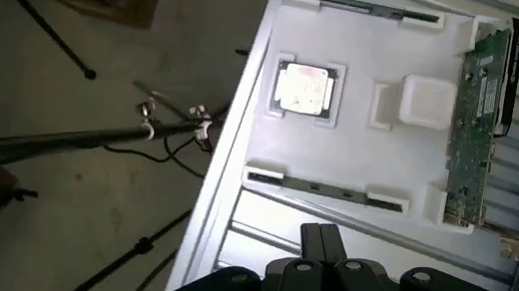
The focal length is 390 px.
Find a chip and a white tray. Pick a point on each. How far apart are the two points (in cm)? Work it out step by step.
Chip: pixel (303, 89), depth ≈ 35.3 cm
White tray: pixel (371, 58), depth ≈ 36.5 cm
Difference across the image ≈ 7.0 cm
Depth difference = 36.5 - 35.3 = 1.2 cm
Straight-line distance = √(difference across the image² + depth difference²) = √(7.0² + 1.2²) = 7.1 cm
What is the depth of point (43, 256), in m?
1.221
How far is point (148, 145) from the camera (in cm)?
122.4
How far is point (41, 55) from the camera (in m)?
1.279
